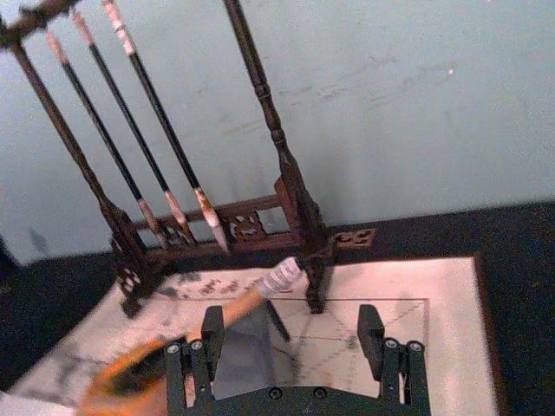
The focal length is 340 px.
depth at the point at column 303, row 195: 12.7 inches
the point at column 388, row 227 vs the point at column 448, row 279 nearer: the point at column 448, row 279
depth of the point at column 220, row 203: 20.5 inches
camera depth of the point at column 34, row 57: 19.9 inches
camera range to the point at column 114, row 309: 18.6 inches
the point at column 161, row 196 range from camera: 21.9 inches
